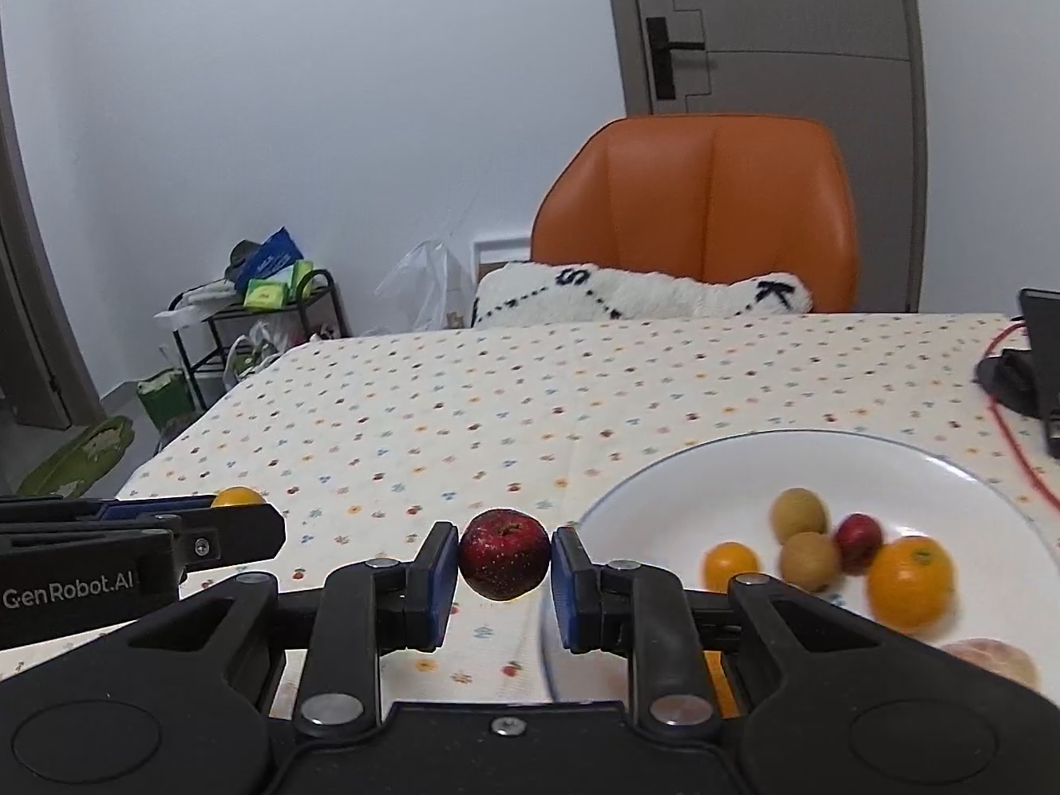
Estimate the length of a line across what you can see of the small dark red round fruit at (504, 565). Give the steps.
True span: about 2.1 cm
Opposite edges: (504, 509), (504, 600)
Span in the image = 600 - 509 = 91 px
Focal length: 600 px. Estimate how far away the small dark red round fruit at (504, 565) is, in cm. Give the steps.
Distance = focal length * true span / span in the image = 600 * 2.1 / 91 = 13.8 cm
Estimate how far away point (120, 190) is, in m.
1.95
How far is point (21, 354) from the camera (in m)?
2.20
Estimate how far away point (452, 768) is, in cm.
4.9
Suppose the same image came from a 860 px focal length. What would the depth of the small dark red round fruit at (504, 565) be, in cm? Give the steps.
Distance = focal length * true span / span in the image = 860 * 2.1 / 91 = 19.8 cm
